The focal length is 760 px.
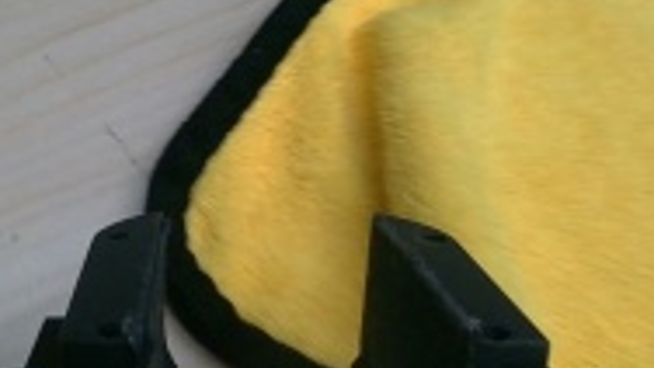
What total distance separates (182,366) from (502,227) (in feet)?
0.291

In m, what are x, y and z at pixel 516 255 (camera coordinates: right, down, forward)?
(0.044, 0.017, 0.191)

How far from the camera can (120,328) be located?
7.4 cm

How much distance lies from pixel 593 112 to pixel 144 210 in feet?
0.451

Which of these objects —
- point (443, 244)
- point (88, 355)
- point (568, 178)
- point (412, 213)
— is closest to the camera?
point (88, 355)

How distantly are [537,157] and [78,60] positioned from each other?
0.405 feet

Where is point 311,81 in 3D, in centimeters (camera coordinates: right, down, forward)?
(-0.5, -2.7, 20.3)

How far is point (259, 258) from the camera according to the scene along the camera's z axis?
16.5 cm

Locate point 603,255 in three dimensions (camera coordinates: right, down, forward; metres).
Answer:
(0.067, 0.018, 0.200)

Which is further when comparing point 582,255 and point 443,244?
point 582,255

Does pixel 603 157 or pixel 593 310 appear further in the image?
pixel 603 157

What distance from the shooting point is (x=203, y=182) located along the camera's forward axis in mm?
172

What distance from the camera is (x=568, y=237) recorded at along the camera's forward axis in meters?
0.200

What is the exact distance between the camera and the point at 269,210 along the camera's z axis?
0.571 feet

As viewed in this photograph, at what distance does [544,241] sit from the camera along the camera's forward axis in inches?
7.73

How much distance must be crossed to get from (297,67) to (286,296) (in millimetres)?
69

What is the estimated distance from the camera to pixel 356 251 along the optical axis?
0.576 feet

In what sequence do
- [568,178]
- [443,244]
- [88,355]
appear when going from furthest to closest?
1. [568,178]
2. [443,244]
3. [88,355]

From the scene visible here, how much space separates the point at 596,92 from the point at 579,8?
1.53 inches

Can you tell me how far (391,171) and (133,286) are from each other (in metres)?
0.116

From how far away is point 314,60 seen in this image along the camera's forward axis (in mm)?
208

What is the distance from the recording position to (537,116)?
22.5cm

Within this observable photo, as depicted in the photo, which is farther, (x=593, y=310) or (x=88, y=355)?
(x=593, y=310)
